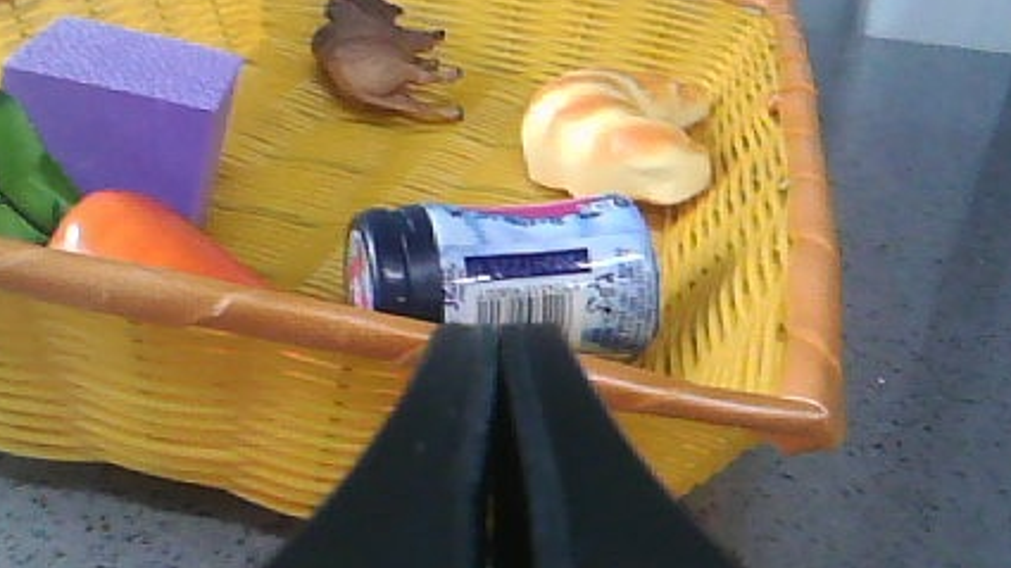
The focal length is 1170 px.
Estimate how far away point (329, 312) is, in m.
0.225
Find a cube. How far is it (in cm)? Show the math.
Pixel: (127, 105)
Edge pixels: (2, 84), (221, 139)
Size in the image = sqrt((221 - 2)**2 + (139 - 84)**2) = 226 px
True size ~ 6.2 cm
Distance = focal length * true size / size in the image = 1170 * 6.2 / 226 = 32.1 cm
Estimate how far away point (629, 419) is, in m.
0.220
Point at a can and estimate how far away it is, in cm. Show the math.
Pixel: (569, 264)
Edge pixels: (346, 276), (660, 276)
Size in the image = 660 - 346 = 314 px
True size ~ 8.6 cm
Distance = focal length * true size / size in the image = 1170 * 8.6 / 314 = 32.0 cm
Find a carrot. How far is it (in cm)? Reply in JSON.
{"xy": [115, 224], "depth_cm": 30.4}
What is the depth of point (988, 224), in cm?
49.2
